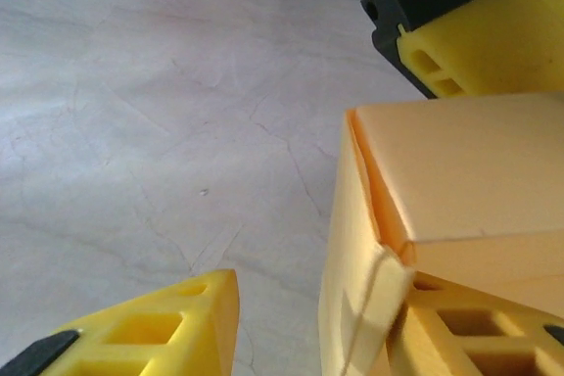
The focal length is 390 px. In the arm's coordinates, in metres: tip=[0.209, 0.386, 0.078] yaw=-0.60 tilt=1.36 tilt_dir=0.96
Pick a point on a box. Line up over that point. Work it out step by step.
Box: at (484, 173)
Going straight down, the gripper lands: below the picture
Error right in the picture ≈ 0.033 m
Error up in the picture ≈ 0.005 m
Picture right, in the arm's axes = (cos(yaw), sin(yaw)) = (cos(-0.60), sin(-0.60)) = (0.825, -0.565)
Picture up, in the arm's axes = (-sin(yaw), cos(yaw)) = (0.565, 0.825)
Move = error right × picture right + error up × picture up = 0.033 × (0.825, -0.565) + 0.005 × (0.565, 0.825) = (0.030, -0.015) m
Target = tip + move = (0.209, 0.386) + (0.030, -0.015) = (0.239, 0.371) m
Distance to move = √(0.030² + (-0.015)²) = 0.034 m
Lined up to begin with (within 0.02 m)? 0.034 ≥ 0.02, so no
